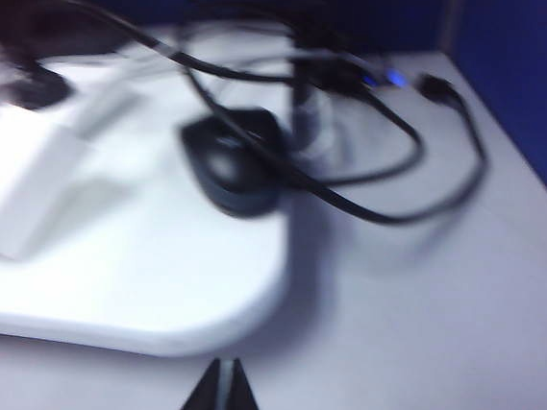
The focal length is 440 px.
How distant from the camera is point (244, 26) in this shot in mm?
492

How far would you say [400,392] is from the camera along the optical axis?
21.7cm

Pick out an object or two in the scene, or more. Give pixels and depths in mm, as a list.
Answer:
- black mouse (231, 159): 230 mm
- charger (15, 194): 205 mm

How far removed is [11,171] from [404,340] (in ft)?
0.707

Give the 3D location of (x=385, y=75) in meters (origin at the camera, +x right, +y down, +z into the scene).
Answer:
(0.125, -0.145, 0.489)

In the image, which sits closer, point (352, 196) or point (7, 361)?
point (7, 361)

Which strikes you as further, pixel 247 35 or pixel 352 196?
pixel 247 35

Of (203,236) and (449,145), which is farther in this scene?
(449,145)

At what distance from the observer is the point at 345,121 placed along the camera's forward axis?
0.422 meters

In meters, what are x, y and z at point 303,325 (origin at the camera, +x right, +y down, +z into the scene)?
(0.017, 0.069, 0.250)

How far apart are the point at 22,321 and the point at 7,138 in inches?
3.54

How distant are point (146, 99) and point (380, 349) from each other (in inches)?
10.35

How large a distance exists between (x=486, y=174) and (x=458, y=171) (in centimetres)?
2.1

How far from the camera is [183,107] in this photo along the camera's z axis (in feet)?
1.138

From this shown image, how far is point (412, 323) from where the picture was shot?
0.247 m

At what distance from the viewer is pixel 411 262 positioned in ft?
0.924

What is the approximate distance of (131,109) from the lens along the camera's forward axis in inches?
13.78

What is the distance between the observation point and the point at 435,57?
20.81 inches
